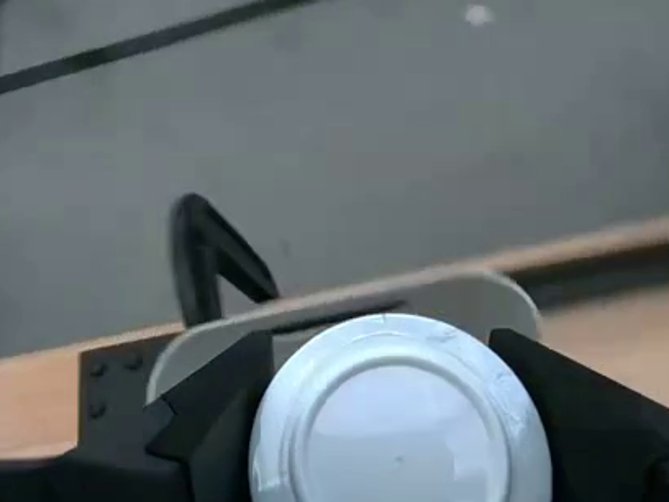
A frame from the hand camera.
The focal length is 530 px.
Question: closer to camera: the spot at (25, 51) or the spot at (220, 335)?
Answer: The spot at (220, 335).

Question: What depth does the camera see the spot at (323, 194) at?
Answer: 1242 mm.

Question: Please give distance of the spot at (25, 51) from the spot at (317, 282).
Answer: 1247 mm.

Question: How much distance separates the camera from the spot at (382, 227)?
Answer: 1180 mm.

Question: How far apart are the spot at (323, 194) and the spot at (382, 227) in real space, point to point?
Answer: 165 mm.

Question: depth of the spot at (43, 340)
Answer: 1282 mm.

